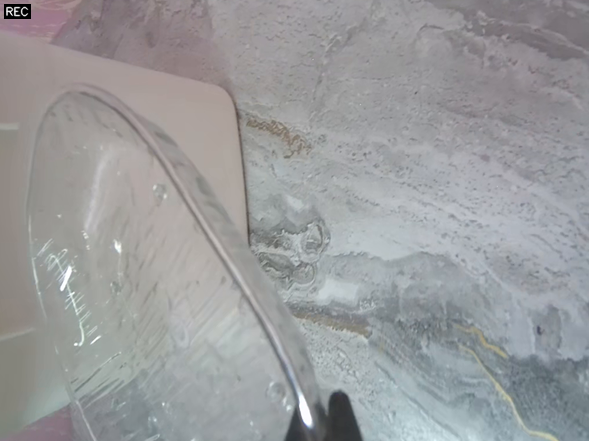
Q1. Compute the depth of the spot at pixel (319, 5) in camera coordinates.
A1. 24.6cm.

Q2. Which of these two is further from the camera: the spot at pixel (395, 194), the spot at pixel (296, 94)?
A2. The spot at pixel (296, 94).

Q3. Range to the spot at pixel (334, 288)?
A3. 26.2cm.

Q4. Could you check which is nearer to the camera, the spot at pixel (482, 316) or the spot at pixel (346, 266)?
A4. The spot at pixel (482, 316).

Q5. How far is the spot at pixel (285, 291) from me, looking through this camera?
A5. 29.7cm.

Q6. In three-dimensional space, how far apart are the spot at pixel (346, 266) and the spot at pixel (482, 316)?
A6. 8.6cm.

